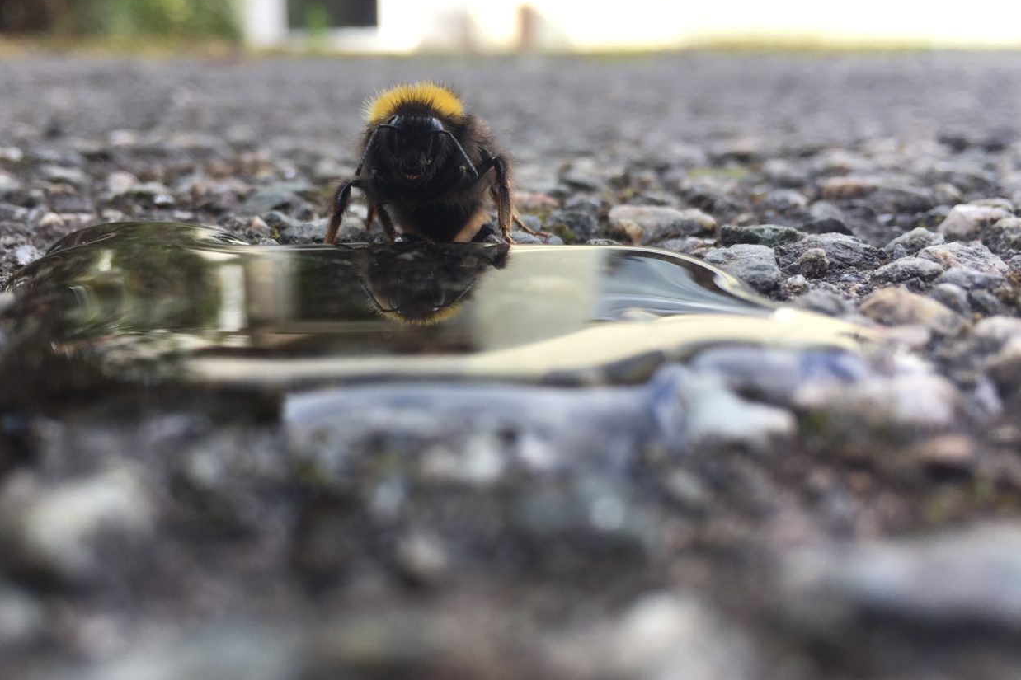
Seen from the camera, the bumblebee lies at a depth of 92 mm.
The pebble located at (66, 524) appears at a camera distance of 57 mm.
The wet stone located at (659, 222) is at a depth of 112 mm.
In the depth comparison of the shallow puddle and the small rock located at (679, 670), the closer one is the small rock.
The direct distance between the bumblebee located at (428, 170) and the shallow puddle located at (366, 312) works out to 22 mm.
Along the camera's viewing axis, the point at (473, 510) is 60 mm out.
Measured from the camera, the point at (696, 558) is 58 mm away.
